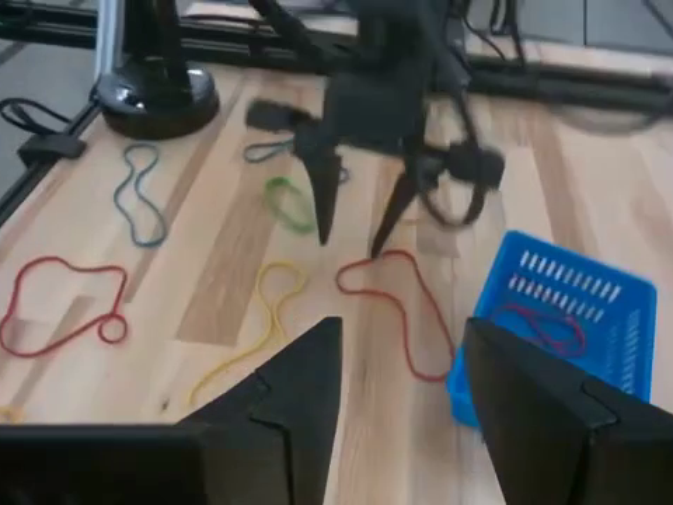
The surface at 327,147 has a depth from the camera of 12.7in.
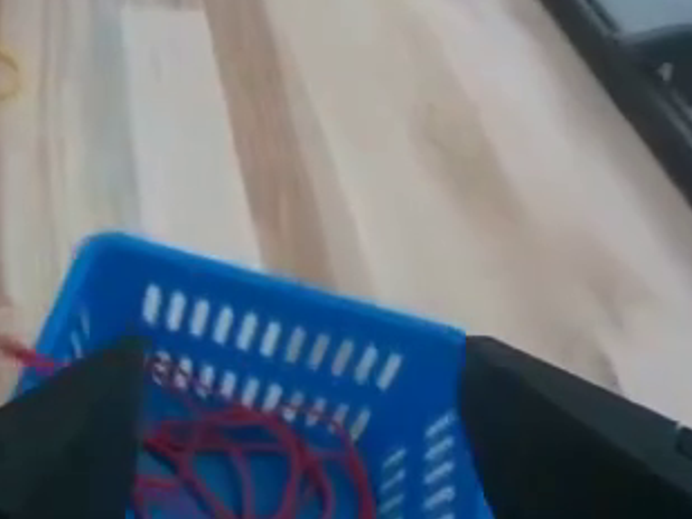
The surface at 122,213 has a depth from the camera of 10.6in.
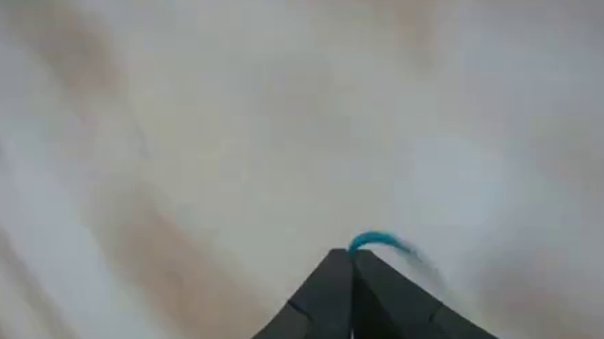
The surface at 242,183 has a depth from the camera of 7.9in.
